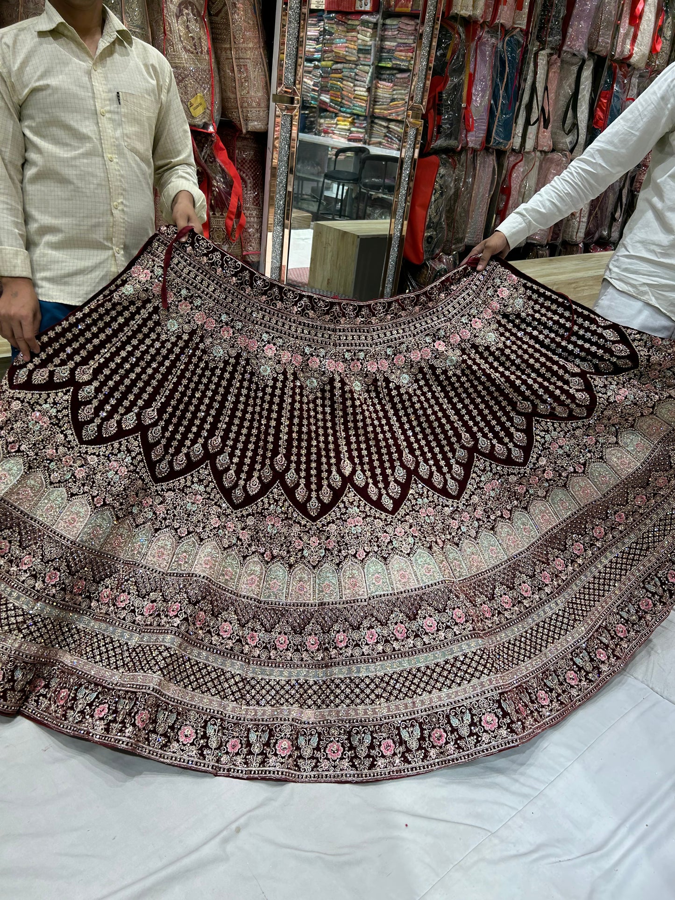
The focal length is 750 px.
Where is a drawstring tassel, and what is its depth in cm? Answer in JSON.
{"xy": [168, 261], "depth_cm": 183.0}
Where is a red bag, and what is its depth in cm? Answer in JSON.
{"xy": [424, 212], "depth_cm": 307.7}
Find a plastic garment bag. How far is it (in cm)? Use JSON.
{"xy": [478, 86], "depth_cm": 312.7}
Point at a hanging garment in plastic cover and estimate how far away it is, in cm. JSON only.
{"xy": [447, 88], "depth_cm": 301.1}
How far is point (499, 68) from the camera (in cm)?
319.2
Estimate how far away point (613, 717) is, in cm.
178.8
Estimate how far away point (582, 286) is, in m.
3.439
